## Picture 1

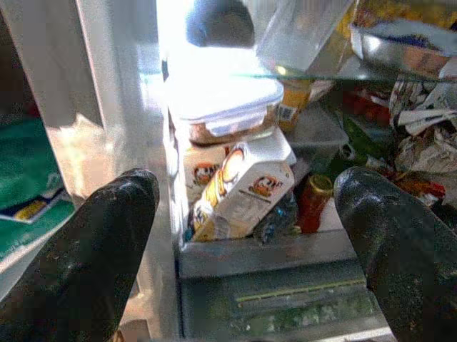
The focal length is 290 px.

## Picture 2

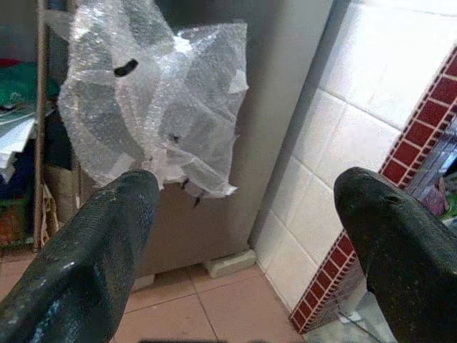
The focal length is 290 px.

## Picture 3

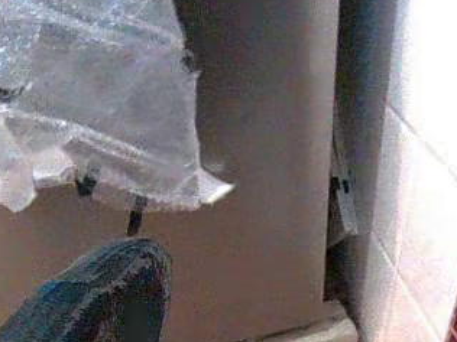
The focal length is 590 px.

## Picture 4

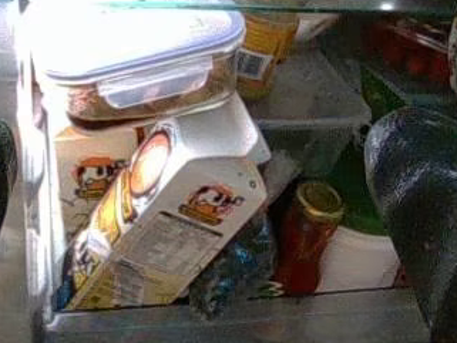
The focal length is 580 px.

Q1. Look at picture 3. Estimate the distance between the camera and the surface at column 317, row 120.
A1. Measured from the camera, the surface at column 317, row 120 is 0.779 m away.

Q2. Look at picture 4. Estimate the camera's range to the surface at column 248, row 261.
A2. Measured from the camera, the surface at column 248, row 261 is 0.442 m away.

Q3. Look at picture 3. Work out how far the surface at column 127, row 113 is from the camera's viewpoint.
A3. The surface at column 127, row 113 is at a depth of 0.669 m.

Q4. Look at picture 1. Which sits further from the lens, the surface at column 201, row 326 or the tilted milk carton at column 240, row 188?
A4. Of the two, the tilted milk carton at column 240, row 188 and the surface at column 201, row 326, the farther is the surface at column 201, row 326.

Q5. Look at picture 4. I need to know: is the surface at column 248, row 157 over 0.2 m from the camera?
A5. Yep.

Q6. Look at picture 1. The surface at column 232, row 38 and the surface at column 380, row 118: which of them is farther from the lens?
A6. Of the surface at column 232, row 38 and the surface at column 380, row 118, the more remote from the camera is the surface at column 380, row 118.

